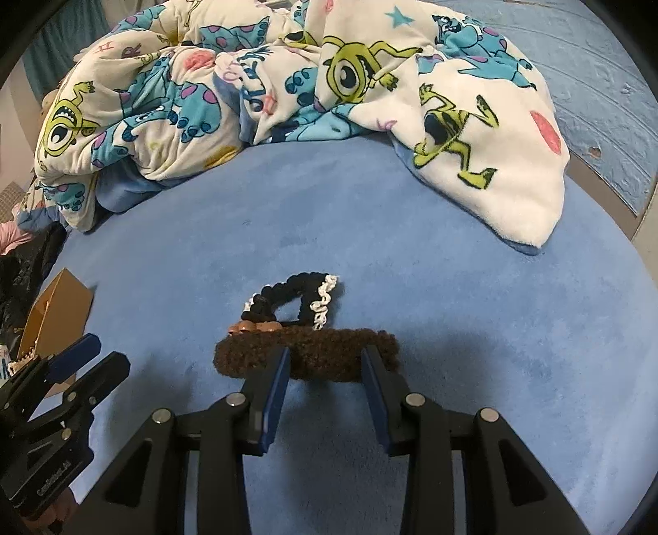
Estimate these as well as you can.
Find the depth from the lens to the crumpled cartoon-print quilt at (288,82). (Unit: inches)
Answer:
approx. 14.4in
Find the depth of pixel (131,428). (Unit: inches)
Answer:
approx. 6.0in
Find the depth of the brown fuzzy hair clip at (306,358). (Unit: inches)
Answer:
approx. 5.1in
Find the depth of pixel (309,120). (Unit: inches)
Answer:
approx. 15.9in
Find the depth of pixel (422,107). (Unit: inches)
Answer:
approx. 8.9in
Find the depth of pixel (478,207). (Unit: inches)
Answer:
approx. 7.2in
